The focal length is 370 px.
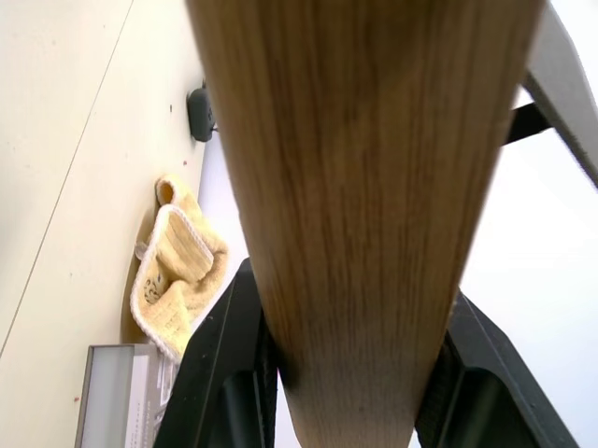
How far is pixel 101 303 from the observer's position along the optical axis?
1.002 feet

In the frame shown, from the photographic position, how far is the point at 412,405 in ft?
0.224

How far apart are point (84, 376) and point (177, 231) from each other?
163mm

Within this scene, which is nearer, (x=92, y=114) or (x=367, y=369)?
(x=367, y=369)

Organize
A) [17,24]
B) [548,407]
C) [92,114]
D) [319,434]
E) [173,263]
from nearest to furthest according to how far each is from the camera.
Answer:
[548,407]
[319,434]
[17,24]
[92,114]
[173,263]

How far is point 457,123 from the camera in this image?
1.61 inches

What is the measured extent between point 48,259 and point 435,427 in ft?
0.831

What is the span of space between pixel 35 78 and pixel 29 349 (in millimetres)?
165

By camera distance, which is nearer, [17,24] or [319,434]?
[319,434]

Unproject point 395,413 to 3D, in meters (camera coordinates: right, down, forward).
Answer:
(0.020, 0.037, 0.070)

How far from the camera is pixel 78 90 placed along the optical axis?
26.5 centimetres

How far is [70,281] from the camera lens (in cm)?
26.2

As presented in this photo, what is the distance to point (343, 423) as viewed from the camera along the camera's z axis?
0.075 metres

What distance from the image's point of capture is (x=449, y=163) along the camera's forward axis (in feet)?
0.143

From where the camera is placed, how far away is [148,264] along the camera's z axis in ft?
1.143

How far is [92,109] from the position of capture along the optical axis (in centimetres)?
28.3

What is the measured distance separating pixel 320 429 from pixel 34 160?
0.765ft

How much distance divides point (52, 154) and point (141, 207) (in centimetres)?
14.3

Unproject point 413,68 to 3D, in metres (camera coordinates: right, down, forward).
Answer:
(0.012, -0.016, 0.038)

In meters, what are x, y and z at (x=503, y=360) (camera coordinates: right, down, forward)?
(0.034, 0.022, 0.059)

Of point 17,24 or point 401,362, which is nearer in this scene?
point 401,362

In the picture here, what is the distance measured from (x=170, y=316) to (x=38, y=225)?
0.156 metres

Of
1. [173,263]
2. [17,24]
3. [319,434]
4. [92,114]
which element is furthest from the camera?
[173,263]
